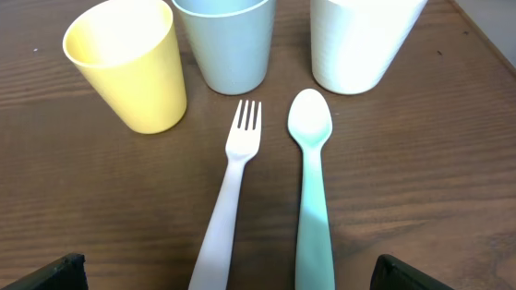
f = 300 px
fingertip plane to the spoon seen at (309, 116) (inches): 6.3
left or right from the jaws to the spoon: right
